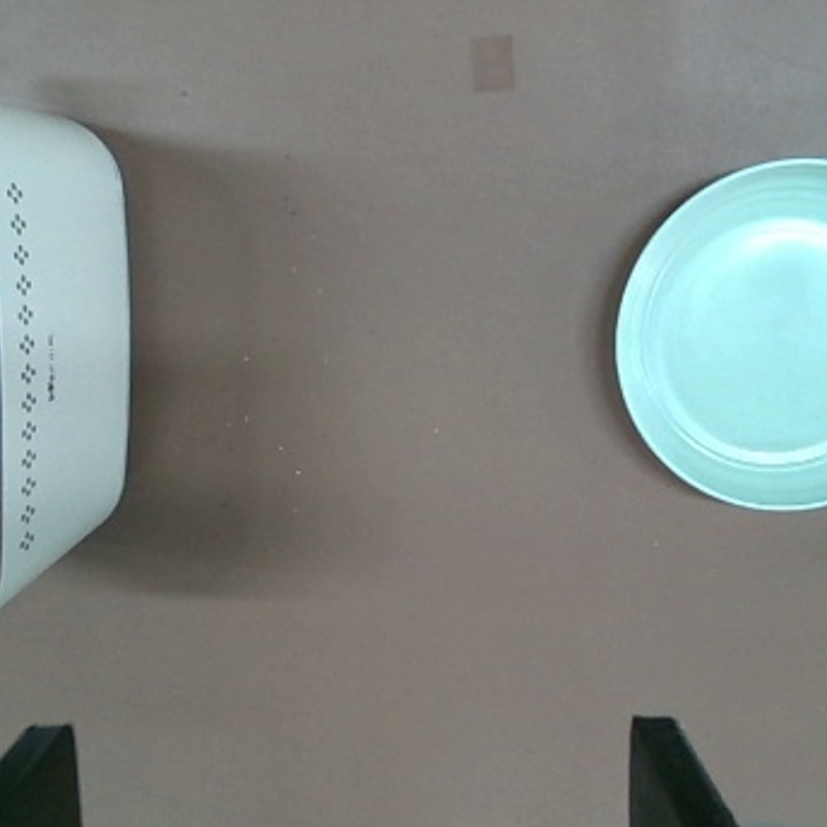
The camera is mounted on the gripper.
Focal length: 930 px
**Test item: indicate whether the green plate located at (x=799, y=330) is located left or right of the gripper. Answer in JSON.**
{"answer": "right"}

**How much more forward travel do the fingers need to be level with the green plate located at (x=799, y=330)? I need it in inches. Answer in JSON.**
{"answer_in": 14.9}

